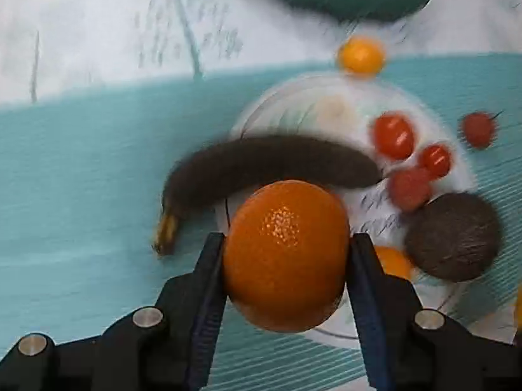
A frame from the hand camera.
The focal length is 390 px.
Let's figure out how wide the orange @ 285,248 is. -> Roughly 34 mm.
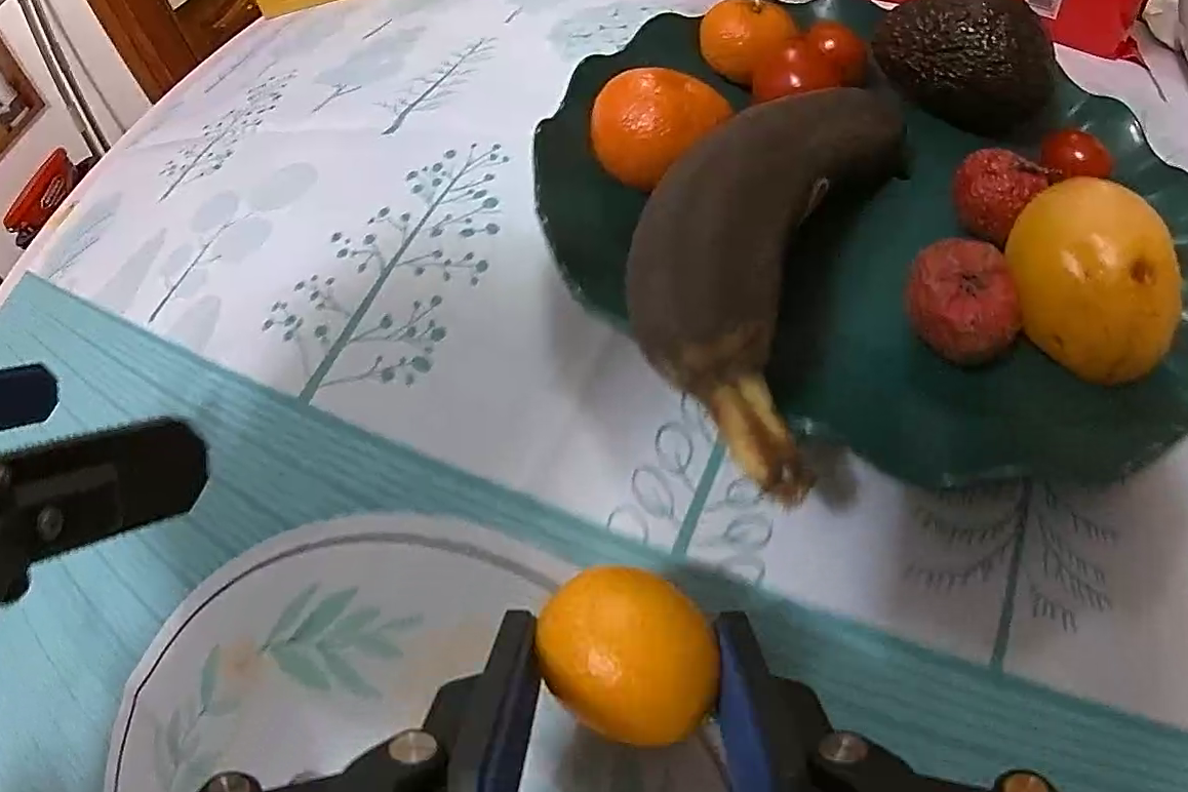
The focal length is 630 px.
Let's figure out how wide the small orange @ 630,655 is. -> Roughly 36 mm.
